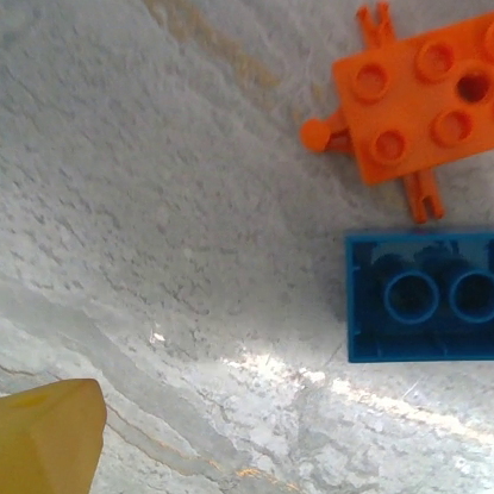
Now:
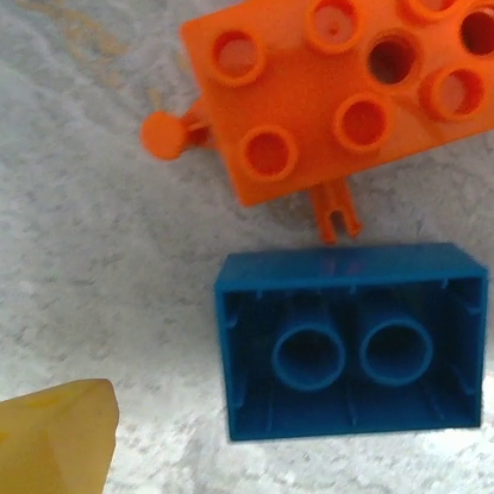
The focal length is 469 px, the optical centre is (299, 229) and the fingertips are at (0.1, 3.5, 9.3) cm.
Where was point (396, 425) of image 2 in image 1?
[477, 356]
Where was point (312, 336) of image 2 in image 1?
[414, 281]
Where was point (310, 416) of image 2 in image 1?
[409, 349]
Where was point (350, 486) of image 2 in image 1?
[429, 436]
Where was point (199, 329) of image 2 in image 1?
[314, 292]
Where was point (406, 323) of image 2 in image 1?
[484, 273]
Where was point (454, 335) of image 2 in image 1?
out of view
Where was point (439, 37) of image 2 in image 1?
out of view
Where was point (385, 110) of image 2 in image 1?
[470, 118]
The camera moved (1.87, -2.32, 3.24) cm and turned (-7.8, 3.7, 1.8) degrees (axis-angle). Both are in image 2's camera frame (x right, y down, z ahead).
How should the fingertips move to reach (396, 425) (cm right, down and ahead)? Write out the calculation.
Same point in image 1: (477, 356)
Lens distortion: small
Corrected for the turn = (477, 356) rotated by (7.8, -3.7, -1.8) degrees = (442, 283)
Parallax in y = 283 - 425 = -142 px
Pixels from centre = 283 - 229 = 54 px
Depth = (focal length × move down - pixels from centre × move ahead) / parallax = (469 × (-2.32) - 54 × 3.24) / (-142) = (-1088.08 - 174.96) / (-142) = -1263.04 / (-142) = 8.9 cm
Right of the camera = (x - centre x) × depth / focal length = (396 - 299) × 8.9 / 469 = 1.8 cm
Down from the camera = (y - centre y) × depth / focal length = (425 - 229) × 8.9 / 469 = 3.7 cm
Offset = (right, down, depth) - fingertips = (1.8, 3.7, 8.9) - (0.1, 3.5, 9.3) = (1.7, 0.2, -0.4) cm
Would closing now pinch that exact spot? yes
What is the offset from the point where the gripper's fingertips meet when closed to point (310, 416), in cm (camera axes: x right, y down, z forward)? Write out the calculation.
Same point in image 1: (409, 349)
Lens distortion: small
Corrected for the turn = (409, 349) rotated by (7.8, -3.7, -1.8) degrees = (378, 279)
Parallax in y = 279 - 416 = -137 px
Pixels from centre = 279 - 229 = 50 px
Depth = (focal length × move down - pixels from centre × move ahead) / parallax = (469 × (-2.32) - 50 × 3.24) / (-137) = (-1088.08 - 162) / (-137) = -1250.08 / (-137) = 9.1 cm
Right of the camera = (x - centre x) × depth / focal length = (310 - 299) × 9.1 / 469 = 0.2 cm
Down from the camera = (y - centre y) × depth / focal length = (416 - 229) × 9.1 / 469 = 3.6 cm
Offset = (right, down, depth) - fingertips = (0.2, 3.6, 9.1) - (0.1, 3.5, 9.3) = (0.1, 0.1, -0.2) cm
Would closing now pinch that exact spot? yes
